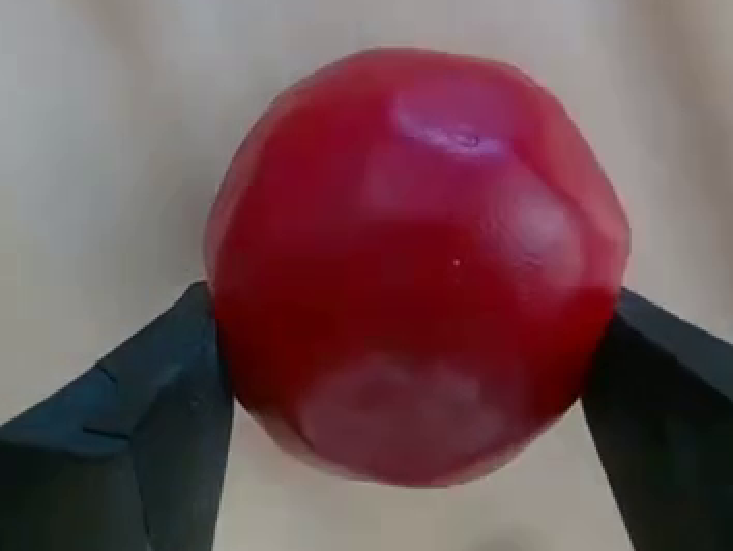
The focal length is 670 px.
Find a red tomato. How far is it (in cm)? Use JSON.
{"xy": [419, 224], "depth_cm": 8.0}
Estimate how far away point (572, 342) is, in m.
0.086
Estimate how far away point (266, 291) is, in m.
0.085
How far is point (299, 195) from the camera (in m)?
0.083
